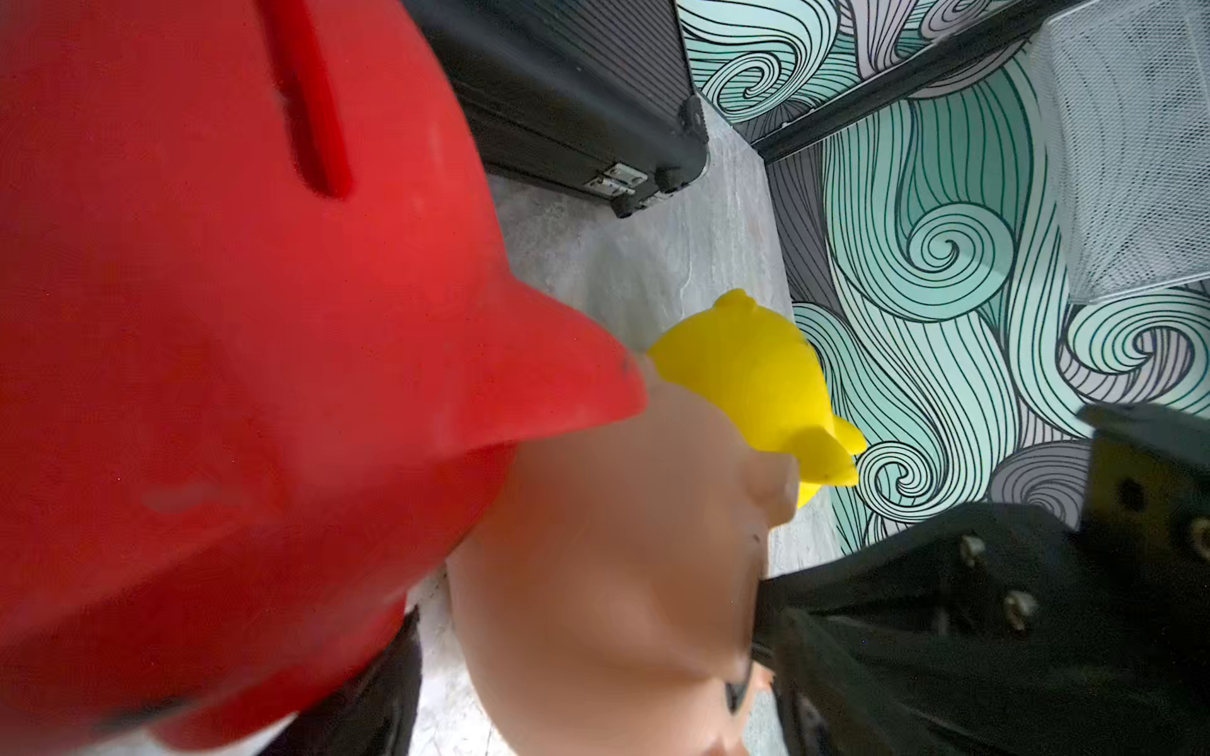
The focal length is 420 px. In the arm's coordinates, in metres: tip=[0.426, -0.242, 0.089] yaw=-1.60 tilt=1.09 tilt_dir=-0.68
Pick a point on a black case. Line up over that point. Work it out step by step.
Black case: at (569, 74)
Spot straight below the gripper: (420, 594)
Offset right in the image ~ 0.002 m
Offset up in the image ~ 0.170 m
Image right, in the arm's axes = (cos(yaw), sin(yaw)) = (cos(-1.60), sin(-1.60)) = (-0.029, -1.000)
Image up, in the arm's axes = (-sin(yaw), cos(yaw)) = (1.000, -0.029)
Move = offset right * image right + offset up * image up = 0.002 * (-0.029, -1.000) + 0.170 * (1.000, -0.029) = (0.170, -0.007) m
Goal = tip + move = (0.426, -0.242) + (0.170, -0.007) = (0.596, -0.249) m
Distance to move = sqrt(0.170**2 + (-0.007)**2) = 0.170 m
Lined up to begin with (within 0.02 m)? 0.170 >= 0.02, so no
